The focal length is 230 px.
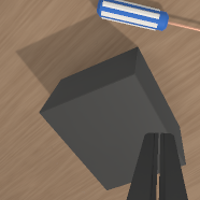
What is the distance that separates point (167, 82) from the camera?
0.275m

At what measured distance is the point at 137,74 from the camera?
0.690ft

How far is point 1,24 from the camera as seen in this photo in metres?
0.273

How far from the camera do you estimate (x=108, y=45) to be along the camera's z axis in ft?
0.863

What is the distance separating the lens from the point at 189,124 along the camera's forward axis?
0.306 m

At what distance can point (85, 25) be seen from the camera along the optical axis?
255 mm
